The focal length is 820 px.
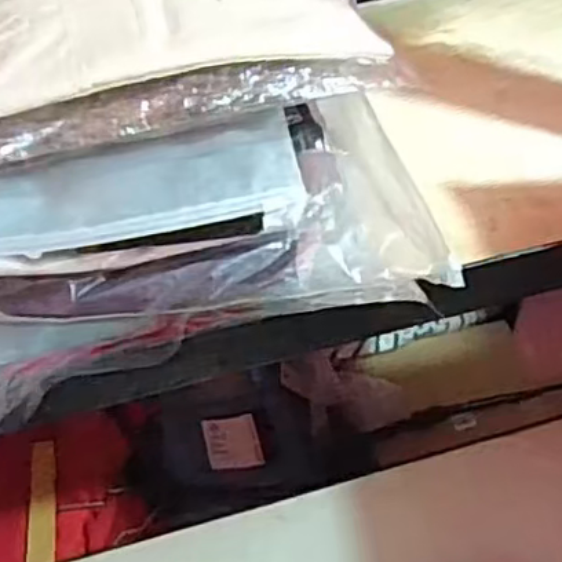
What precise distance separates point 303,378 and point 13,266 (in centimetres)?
76.2

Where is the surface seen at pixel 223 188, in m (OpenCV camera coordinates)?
(-0.032, -0.052, 0.449)

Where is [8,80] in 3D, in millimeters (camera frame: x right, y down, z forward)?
(-139, -102, 405)

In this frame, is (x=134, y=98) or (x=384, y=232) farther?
(x=384, y=232)

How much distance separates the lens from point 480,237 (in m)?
0.597

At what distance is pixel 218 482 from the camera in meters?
1.142

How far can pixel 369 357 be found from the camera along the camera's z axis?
1194 millimetres

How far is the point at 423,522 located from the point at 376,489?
0.138ft

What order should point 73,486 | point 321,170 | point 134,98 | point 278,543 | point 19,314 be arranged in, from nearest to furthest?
point 134,98, point 19,314, point 321,170, point 278,543, point 73,486

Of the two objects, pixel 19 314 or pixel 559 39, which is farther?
pixel 559 39

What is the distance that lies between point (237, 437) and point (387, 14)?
64.1 cm

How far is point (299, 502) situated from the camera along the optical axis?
0.666m

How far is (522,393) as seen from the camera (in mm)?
1211

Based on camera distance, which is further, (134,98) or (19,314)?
(19,314)

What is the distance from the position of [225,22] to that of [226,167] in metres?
0.079

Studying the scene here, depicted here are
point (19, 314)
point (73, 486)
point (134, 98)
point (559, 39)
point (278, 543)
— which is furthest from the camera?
point (73, 486)

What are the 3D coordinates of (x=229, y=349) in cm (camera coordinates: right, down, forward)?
(-7.5, 9.8, 118.0)

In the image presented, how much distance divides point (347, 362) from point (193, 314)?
0.709m

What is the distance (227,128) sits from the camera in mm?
453

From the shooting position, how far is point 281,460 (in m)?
1.172

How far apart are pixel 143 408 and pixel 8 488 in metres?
0.208

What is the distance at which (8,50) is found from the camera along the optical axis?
0.416m

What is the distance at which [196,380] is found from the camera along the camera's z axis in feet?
3.807
